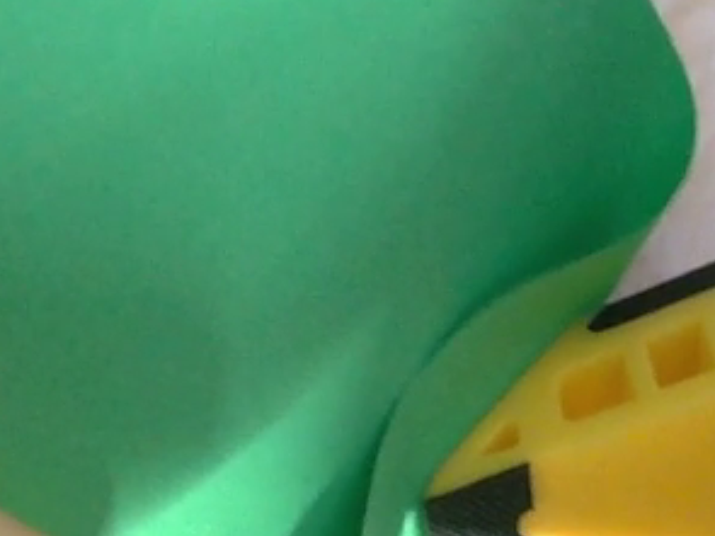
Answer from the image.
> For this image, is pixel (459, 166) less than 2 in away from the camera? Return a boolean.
False
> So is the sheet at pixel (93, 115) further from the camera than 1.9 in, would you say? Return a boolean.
True
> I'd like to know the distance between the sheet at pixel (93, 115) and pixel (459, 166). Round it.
2 in.
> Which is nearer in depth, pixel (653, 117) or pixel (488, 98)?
Pixel (488, 98).
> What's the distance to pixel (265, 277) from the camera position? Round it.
4 in.
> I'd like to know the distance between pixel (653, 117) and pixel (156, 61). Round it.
4 in.
